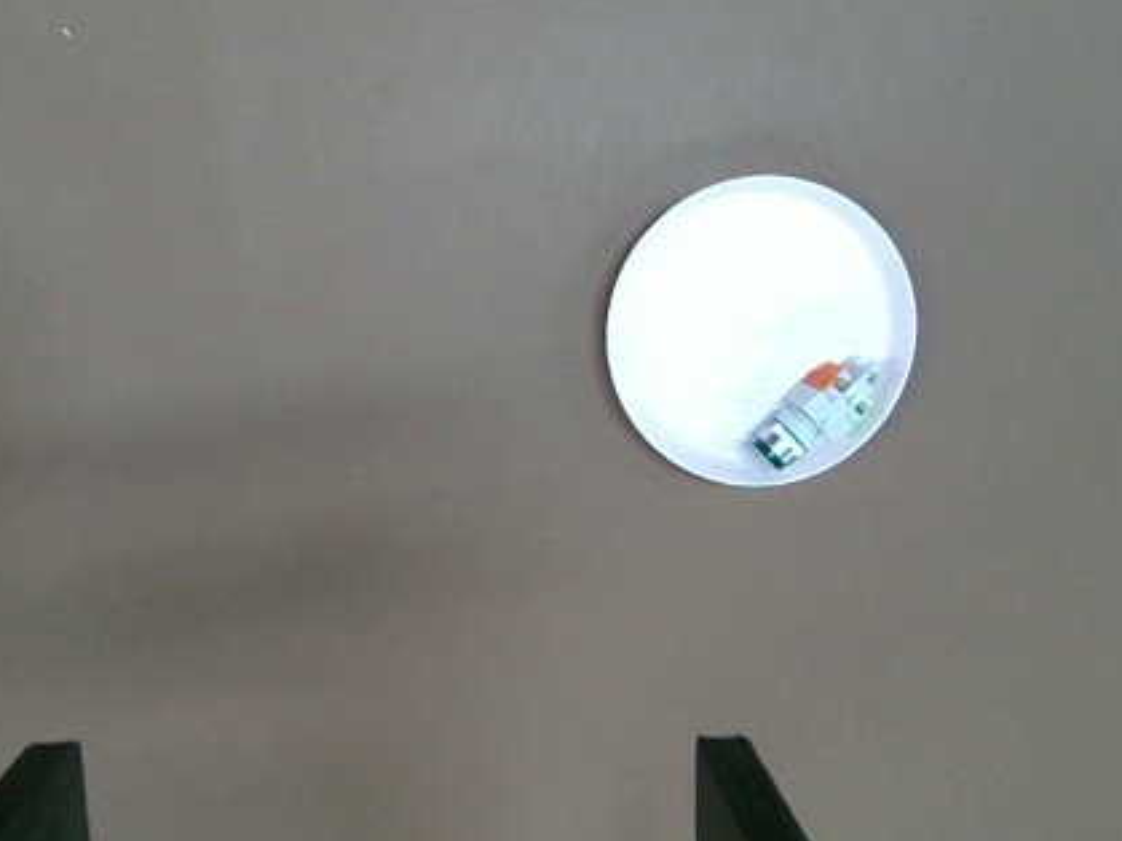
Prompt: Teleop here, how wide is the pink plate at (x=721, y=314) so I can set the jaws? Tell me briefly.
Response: The estimated width of the pink plate at (x=721, y=314) is 18.8 cm.

